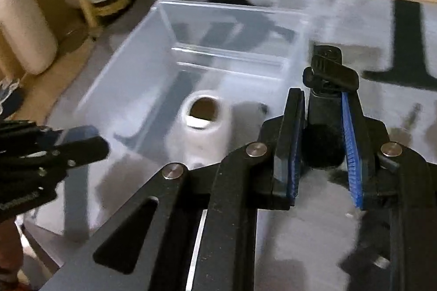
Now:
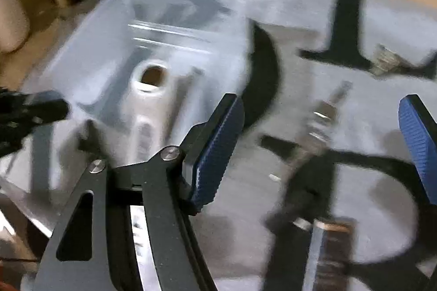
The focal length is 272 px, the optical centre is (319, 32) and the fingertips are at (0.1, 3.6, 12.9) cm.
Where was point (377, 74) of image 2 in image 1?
out of view
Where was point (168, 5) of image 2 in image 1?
[212, 24]
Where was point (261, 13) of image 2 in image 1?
[316, 30]
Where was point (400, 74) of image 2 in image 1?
out of view
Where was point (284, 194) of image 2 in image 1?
[359, 232]
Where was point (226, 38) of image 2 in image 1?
[280, 61]
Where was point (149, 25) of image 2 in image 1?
[193, 48]
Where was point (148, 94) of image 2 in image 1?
[201, 131]
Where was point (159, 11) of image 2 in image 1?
[203, 32]
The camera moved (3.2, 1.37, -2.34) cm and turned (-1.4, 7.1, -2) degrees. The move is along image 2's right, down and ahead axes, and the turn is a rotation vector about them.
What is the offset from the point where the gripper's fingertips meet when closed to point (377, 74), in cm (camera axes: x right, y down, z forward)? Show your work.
Match in image 1: out of view, so can't triangulate
Estimated depth ~ 28.8 cm
Right of the camera ~ 6.3 cm
Down from the camera ~ 4.6 cm
From the fingertips = (right, down, depth) - fingertips = (6.3, 4.6, 28.8) - (0.1, 3.6, 12.9) = (6.2, 1.0, 15.9) cm
Between the fingers? no
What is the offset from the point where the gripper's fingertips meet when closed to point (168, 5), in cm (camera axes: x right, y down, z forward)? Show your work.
Match in image 1: (212, 24)
Lens distortion: too large to triangulate
Estimated depth ~ 26.2 cm
Right of the camera ~ -16.4 cm
Down from the camera ~ -2.9 cm
From the fingertips = (right, down, depth) - fingertips = (-16.4, -2.9, 26.2) - (0.1, 3.6, 12.9) = (-16.5, -6.5, 13.3) cm
Between the fingers? no
